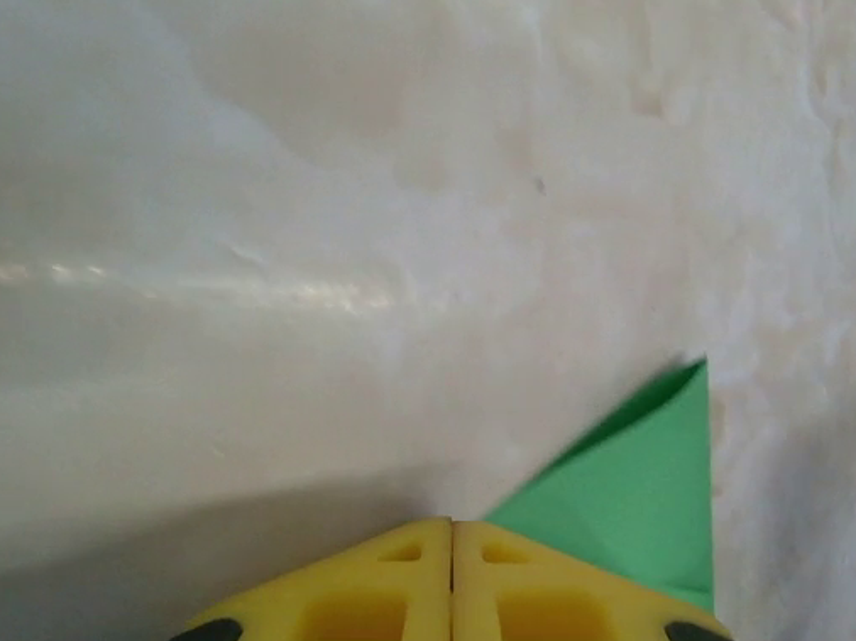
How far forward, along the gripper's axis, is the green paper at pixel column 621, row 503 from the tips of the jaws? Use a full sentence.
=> The gripper's remaining advance to be level with the green paper at pixel column 621, row 503 is 3 cm.
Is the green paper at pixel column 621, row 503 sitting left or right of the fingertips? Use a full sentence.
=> To center on the green paper at pixel column 621, row 503, the arm must translate right.
